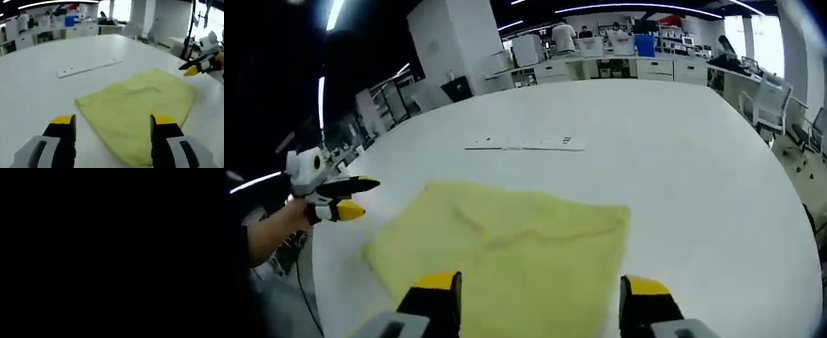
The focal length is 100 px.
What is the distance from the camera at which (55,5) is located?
12.641 feet

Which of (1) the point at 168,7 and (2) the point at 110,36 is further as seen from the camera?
(1) the point at 168,7

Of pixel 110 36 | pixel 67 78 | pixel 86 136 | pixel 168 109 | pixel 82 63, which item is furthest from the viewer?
pixel 110 36

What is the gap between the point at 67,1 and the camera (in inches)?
162.24

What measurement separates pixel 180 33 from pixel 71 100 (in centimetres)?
458.6

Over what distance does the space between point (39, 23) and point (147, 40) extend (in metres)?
3.059

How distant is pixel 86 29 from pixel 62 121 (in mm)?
2230

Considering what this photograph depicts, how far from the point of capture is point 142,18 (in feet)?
11.025

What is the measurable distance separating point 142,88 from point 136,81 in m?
0.039

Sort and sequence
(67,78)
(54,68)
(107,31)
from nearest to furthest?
(67,78) < (54,68) < (107,31)

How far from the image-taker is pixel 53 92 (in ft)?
0.816

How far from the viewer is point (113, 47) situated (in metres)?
0.616

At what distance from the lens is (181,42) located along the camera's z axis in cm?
173.9

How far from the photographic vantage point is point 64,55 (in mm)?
467

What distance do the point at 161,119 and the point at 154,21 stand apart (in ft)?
16.479

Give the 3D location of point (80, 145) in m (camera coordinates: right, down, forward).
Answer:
(-0.055, 0.111, 0.151)

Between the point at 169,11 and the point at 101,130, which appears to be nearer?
the point at 101,130

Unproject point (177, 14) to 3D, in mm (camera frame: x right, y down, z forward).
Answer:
(2731, -2796, 2842)

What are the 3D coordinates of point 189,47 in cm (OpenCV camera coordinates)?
(69.5, -31.6, 67.8)

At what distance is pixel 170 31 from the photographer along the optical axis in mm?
3431

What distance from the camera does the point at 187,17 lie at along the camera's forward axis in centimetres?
255.5

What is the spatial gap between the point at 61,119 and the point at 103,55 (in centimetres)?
43.6
